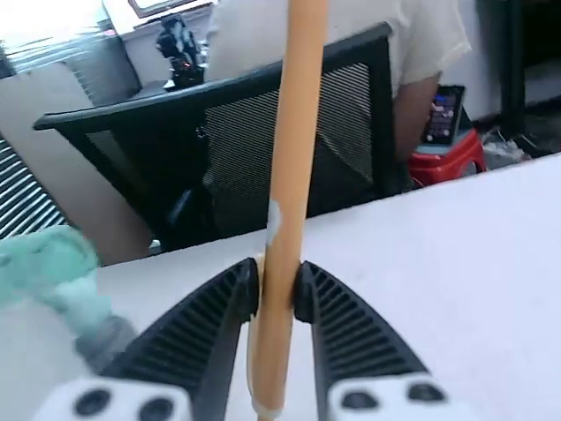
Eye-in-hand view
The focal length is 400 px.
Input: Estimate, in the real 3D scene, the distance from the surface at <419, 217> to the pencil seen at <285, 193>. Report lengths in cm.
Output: 35.9 cm
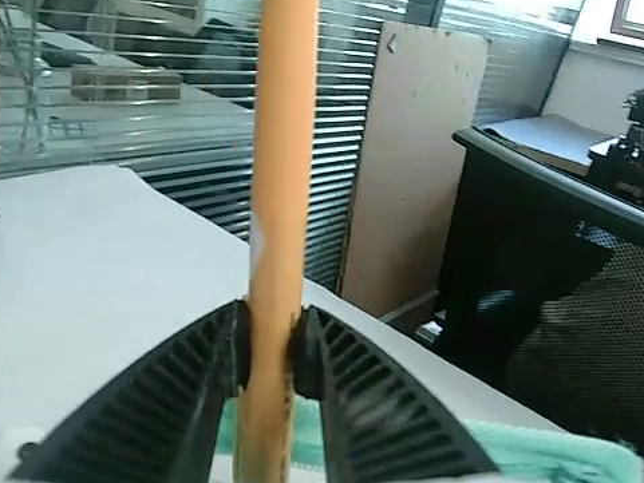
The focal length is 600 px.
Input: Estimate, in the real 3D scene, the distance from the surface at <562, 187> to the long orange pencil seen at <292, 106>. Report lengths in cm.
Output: 49.6 cm
